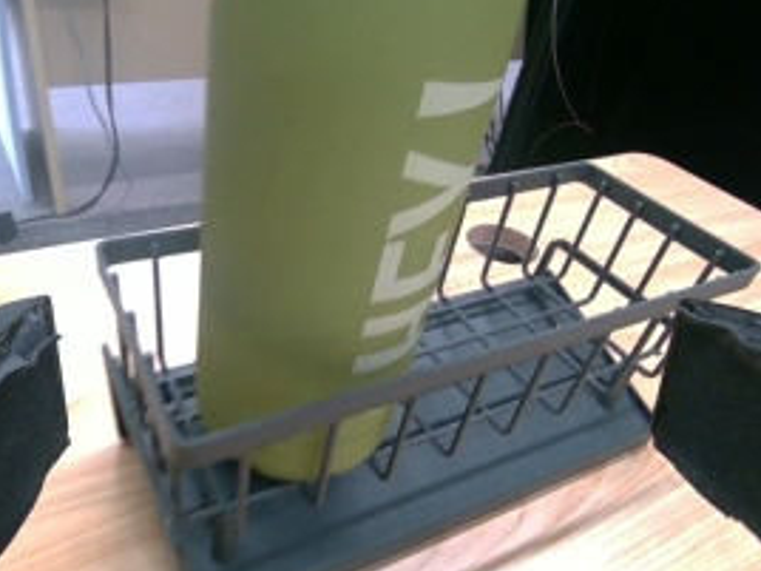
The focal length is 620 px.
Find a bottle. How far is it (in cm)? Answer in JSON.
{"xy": [359, 52], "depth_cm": 11.6}
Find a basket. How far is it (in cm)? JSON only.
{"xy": [288, 544], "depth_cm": 21.8}
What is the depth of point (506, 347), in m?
0.182
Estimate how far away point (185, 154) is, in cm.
189.3
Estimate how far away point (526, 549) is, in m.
0.244
